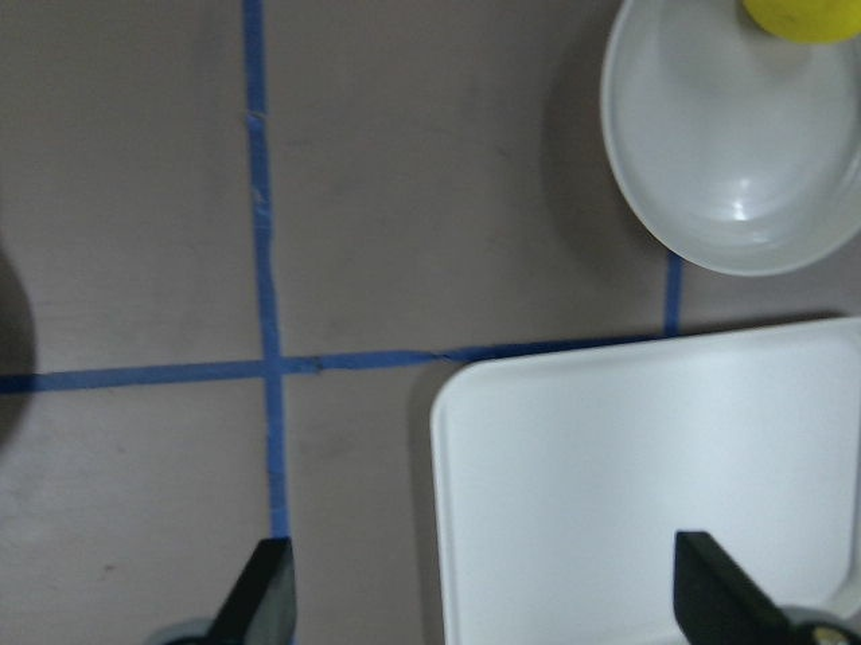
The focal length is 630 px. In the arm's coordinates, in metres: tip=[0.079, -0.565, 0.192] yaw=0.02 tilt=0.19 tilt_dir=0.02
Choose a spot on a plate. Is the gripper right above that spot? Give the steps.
Plate: pixel (731, 120)
Spot straight below the gripper: (389, 386)
Gap right in the picture ≈ 0.200 m
Gap up in the picture ≈ 0.148 m
Picture right, in the arm's axes = (cos(yaw), sin(yaw)) = (cos(0.02), sin(0.02)) = (1.000, 0.020)
Picture up, in the arm's axes = (-sin(yaw), cos(yaw)) = (-0.020, 1.000)
Move = gap right · picture right + gap up · picture up = 0.200 · (1.000, 0.020) + 0.148 · (-0.020, 1.000) = (0.197, 0.152) m
New position = tip + move = (0.079, -0.565) + (0.197, 0.152) = (0.276, -0.413) m
Length of the move = √(0.197² + 0.152²) = 0.249 m
Lined up (within 0.02 m)? 0.249 ≥ 0.02, so no
